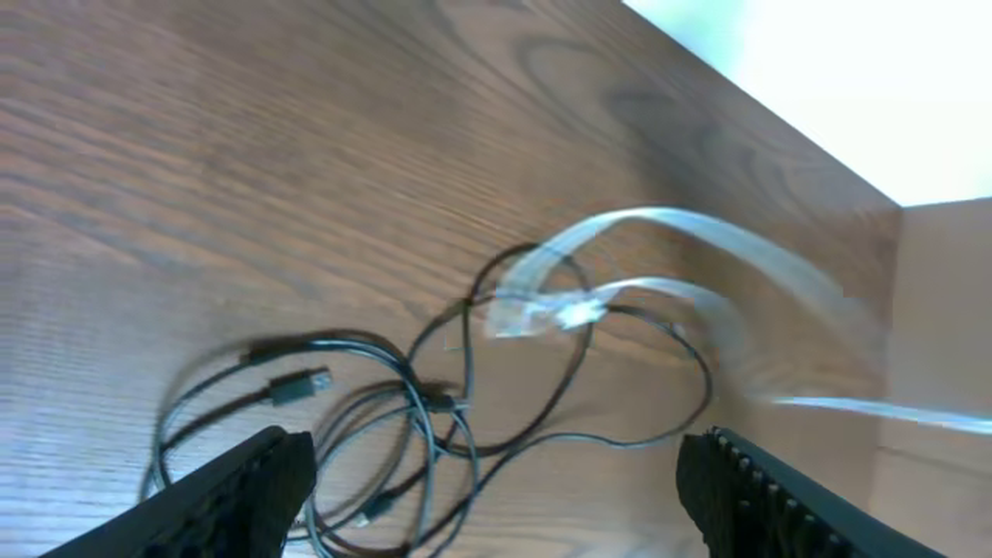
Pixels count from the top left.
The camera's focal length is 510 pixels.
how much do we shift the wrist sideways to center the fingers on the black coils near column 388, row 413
left 8.0 cm

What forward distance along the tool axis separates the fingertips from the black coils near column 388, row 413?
21.2 cm

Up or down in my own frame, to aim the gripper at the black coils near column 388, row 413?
down

